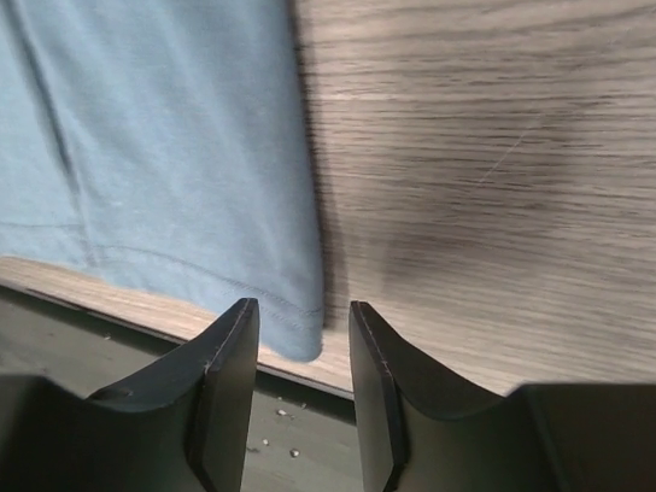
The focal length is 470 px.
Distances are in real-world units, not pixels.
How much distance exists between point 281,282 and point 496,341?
0.074 m

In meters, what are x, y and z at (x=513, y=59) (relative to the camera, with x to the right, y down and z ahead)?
(0.040, -0.041, 0.104)

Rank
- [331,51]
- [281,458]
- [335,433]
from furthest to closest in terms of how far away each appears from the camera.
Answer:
[281,458], [335,433], [331,51]

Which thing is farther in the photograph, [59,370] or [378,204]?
[59,370]

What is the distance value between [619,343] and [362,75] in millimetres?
96

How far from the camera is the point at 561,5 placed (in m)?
0.096

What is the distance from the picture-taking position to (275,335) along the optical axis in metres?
0.180

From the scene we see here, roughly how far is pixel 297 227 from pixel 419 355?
0.236 feet

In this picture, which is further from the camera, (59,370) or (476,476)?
(59,370)

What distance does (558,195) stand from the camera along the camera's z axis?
0.373ft

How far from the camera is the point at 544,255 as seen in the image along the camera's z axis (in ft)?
0.402

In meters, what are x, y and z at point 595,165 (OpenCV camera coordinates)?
(0.060, -0.018, 0.107)

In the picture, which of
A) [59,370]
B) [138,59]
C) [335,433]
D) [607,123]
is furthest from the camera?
[59,370]

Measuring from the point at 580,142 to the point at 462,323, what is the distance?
2.47 inches

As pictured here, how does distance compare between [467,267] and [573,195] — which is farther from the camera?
[467,267]

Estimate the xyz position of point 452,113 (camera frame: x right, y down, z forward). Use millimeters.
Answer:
(30, -32, 116)

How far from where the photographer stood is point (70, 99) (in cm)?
17.7

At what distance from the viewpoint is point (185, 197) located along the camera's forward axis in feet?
0.583

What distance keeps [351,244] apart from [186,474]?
0.097 meters

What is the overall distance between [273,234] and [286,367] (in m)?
0.068

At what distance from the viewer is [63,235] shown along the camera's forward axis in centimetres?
22.6

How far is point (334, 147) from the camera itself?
0.450 ft

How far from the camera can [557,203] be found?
11.5 centimetres
